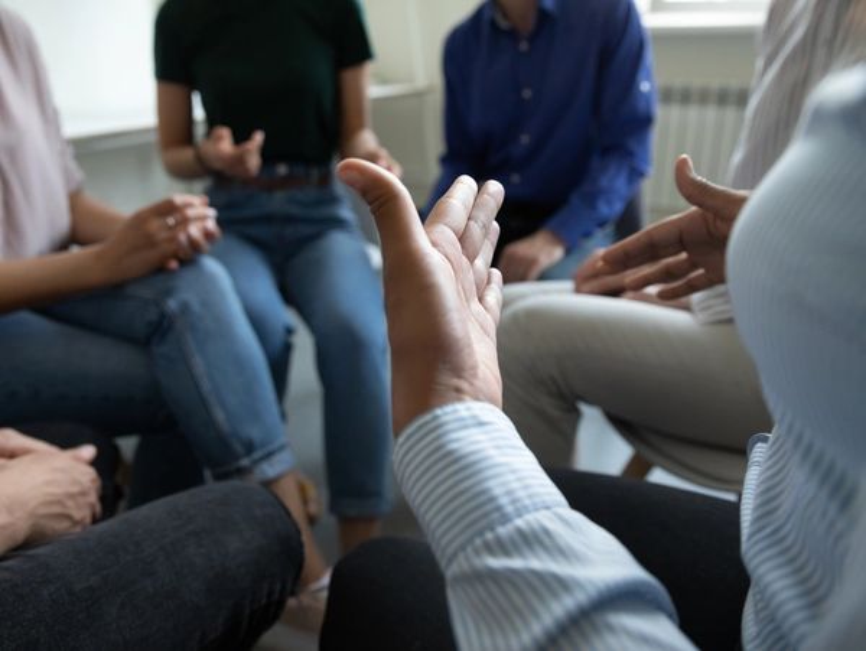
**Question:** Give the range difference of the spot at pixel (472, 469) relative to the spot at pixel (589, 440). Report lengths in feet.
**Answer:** -4.2 feet.

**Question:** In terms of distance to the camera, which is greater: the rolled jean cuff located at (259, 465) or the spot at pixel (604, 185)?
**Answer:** The spot at pixel (604, 185).

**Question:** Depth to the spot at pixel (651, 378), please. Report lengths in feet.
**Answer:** 4.3 feet.

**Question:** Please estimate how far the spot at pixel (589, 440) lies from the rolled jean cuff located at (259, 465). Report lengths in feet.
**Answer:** 2.8 feet.

